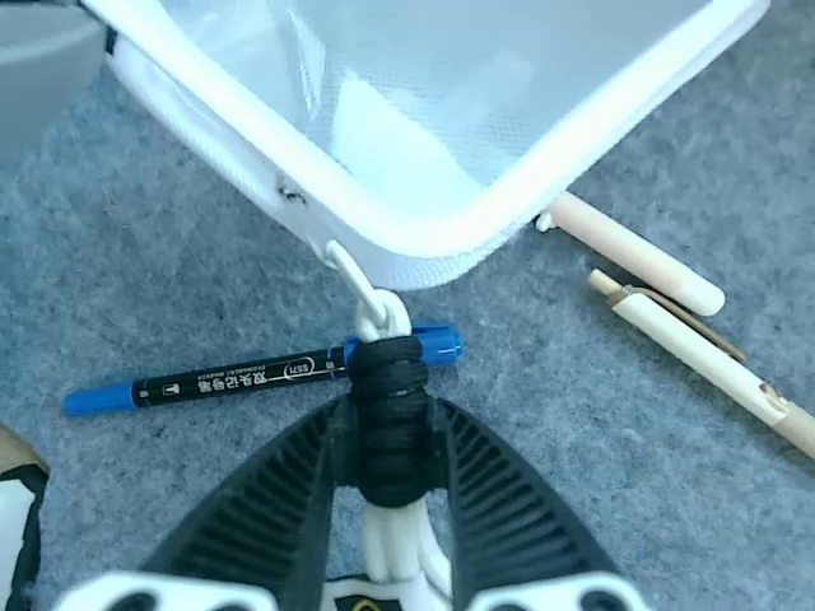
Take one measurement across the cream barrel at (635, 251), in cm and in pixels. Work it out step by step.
Physical size ≈ 1.2 cm
Edges: (626, 270), (643, 238)
Size in the image = sqrt((643 - 626)^2 + (270 - 238)^2) = 36 px
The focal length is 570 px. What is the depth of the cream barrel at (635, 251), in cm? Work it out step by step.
Distance = focal length * physical size / size in the image = 570 * 1.2 / 36 = 19.0 cm
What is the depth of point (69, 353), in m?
0.20
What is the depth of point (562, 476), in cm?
19.3
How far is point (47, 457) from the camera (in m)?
0.20
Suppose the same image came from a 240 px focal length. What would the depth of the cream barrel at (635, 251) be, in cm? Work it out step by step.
Distance = focal length * physical size / size in the image = 240 * 1.2 / 36 = 8.0 cm
